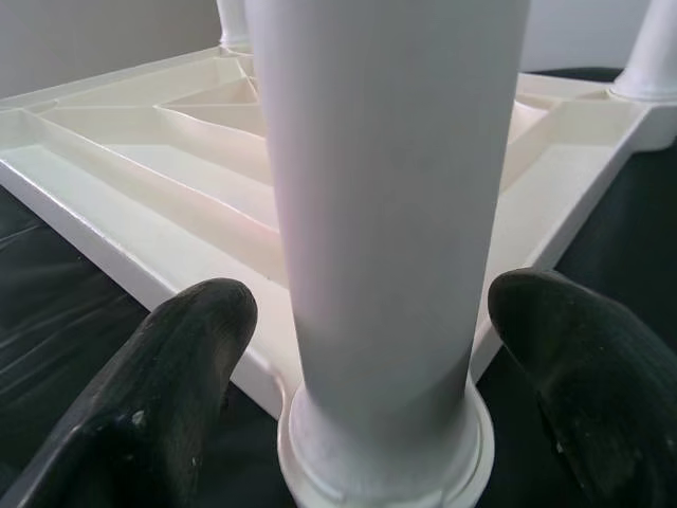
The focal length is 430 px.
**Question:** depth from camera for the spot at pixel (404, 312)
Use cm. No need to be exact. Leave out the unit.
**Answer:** 7

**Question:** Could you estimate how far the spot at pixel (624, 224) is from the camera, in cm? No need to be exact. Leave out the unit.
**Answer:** 19

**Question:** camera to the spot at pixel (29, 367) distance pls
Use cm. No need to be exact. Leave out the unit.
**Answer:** 16

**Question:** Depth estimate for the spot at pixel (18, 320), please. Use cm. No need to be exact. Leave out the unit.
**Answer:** 18

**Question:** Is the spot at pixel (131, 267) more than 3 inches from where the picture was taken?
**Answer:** yes

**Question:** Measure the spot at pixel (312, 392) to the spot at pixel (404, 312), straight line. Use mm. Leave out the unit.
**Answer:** 31

